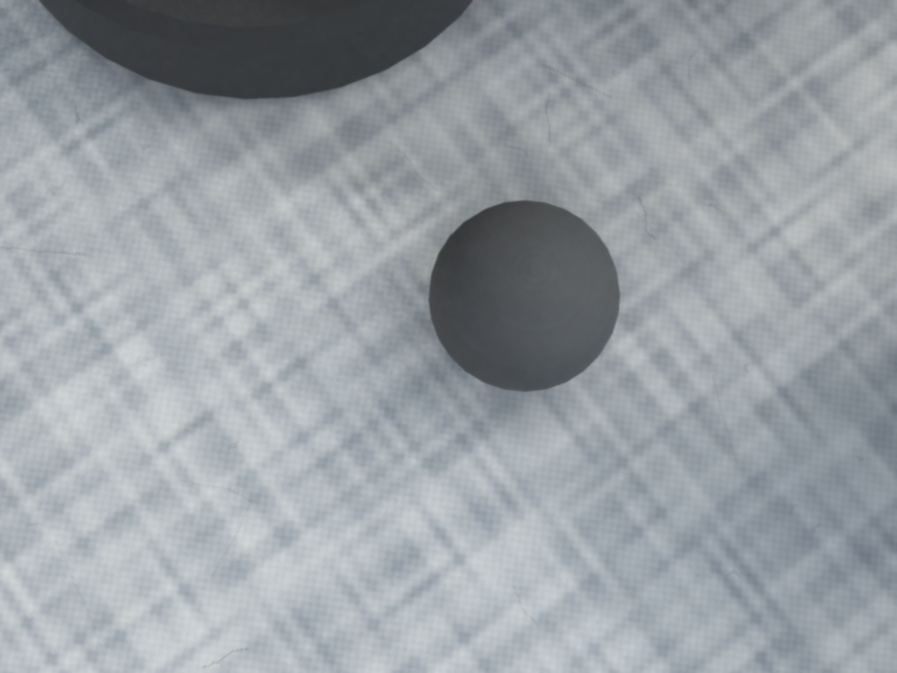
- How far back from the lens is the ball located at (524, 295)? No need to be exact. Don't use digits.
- three hundred three millimetres
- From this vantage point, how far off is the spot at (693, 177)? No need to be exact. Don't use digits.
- three hundred fifty-seven millimetres
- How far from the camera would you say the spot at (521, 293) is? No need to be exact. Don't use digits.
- three hundred three millimetres
